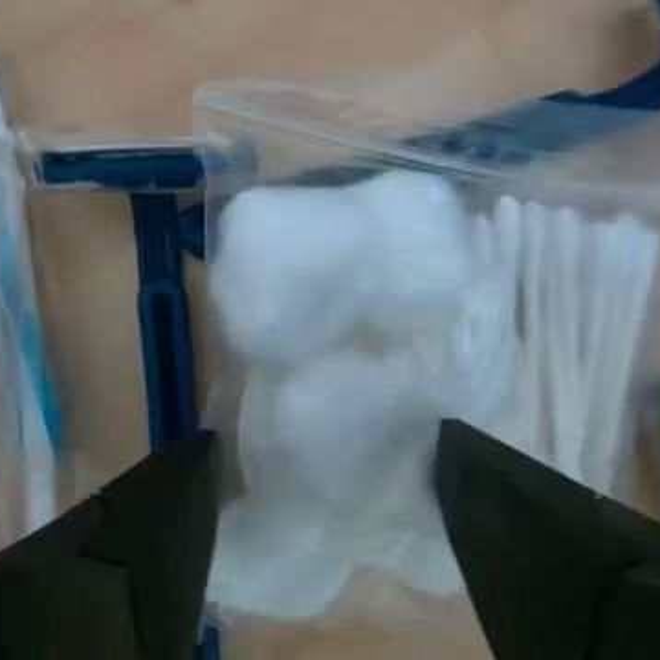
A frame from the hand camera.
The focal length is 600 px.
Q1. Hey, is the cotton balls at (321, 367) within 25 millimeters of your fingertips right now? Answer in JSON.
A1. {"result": true}

